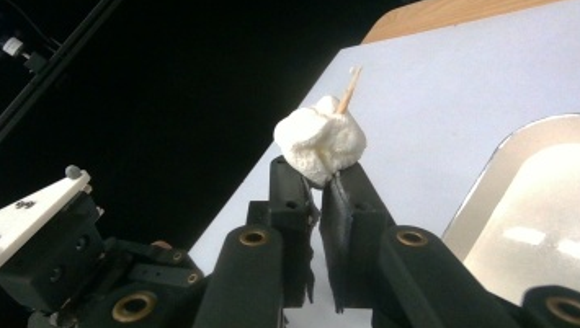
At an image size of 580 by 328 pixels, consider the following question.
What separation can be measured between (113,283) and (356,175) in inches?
5.99

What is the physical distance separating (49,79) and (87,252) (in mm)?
915

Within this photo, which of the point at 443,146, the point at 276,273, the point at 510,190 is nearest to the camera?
the point at 276,273

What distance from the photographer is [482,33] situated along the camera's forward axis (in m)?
0.33

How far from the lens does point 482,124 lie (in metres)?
0.27

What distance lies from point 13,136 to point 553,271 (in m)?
1.10

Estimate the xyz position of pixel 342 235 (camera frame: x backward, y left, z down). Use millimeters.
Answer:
(-83, -12, 17)

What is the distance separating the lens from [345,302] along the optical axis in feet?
0.28

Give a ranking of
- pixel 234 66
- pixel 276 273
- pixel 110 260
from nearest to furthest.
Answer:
1. pixel 276 273
2. pixel 110 260
3. pixel 234 66

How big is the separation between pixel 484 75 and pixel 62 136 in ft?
3.23

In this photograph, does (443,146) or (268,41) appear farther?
(268,41)

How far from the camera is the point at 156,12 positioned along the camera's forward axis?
968 millimetres

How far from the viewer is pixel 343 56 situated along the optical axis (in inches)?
20.72

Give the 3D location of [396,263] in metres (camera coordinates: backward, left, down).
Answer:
(-0.066, -0.020, 0.018)

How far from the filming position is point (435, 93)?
12.83 inches

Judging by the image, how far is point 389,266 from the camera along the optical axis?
0.227 ft

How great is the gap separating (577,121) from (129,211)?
1042 millimetres

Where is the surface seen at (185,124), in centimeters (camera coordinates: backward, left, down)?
(-104.3, 31.1, -11.6)

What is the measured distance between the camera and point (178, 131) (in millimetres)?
1038

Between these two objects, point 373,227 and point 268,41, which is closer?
point 373,227

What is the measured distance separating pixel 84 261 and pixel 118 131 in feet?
2.90

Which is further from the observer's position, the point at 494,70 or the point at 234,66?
the point at 234,66

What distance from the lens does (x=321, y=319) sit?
0.26 meters
